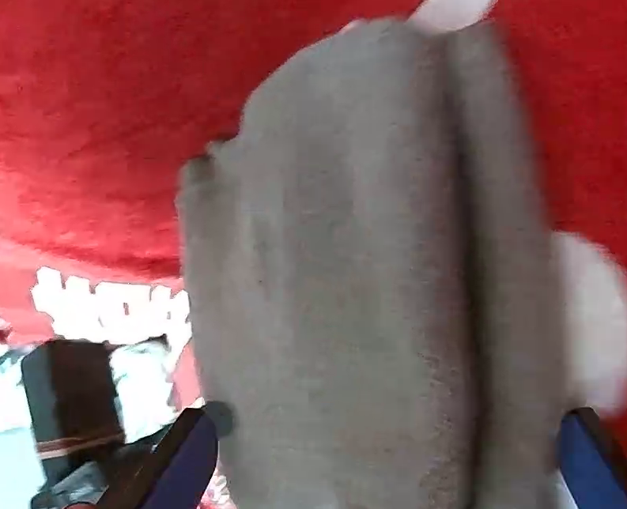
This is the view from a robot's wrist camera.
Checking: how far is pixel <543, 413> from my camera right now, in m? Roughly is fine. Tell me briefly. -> Roughly 0.11 m from the viewpoint.
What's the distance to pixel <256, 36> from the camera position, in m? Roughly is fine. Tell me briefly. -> Around 0.23 m.
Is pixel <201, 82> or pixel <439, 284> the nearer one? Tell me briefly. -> Pixel <439, 284>, by the look of it.
